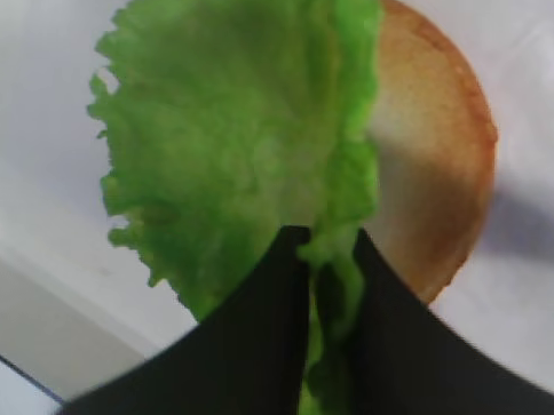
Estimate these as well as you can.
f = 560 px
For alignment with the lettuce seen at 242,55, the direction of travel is left.
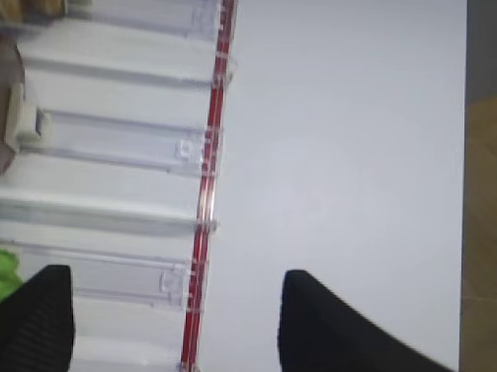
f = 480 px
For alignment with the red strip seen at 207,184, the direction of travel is right.
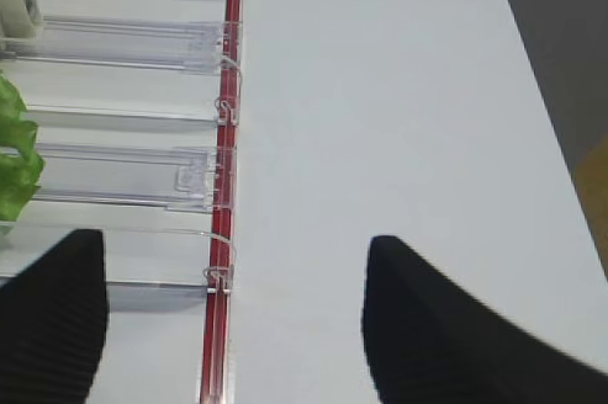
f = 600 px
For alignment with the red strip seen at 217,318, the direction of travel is left.
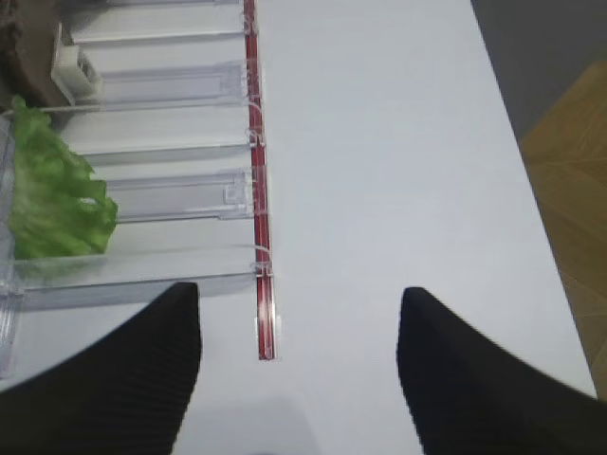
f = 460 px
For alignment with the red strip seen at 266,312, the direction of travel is left.
